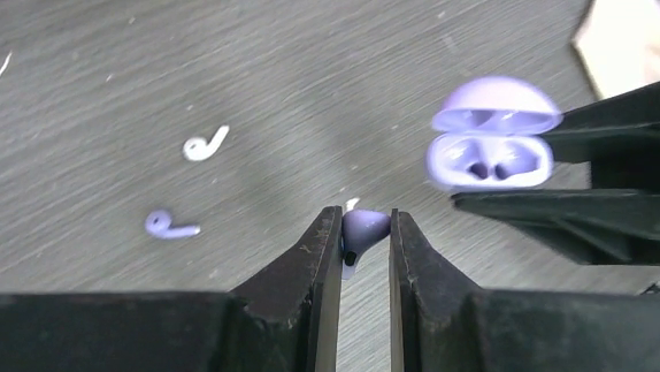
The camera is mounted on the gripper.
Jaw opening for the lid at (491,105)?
about 2.1 cm
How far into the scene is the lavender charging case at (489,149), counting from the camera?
about 16.9 cm
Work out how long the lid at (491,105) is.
about 4.1 cm
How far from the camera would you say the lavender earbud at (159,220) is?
about 28.6 cm
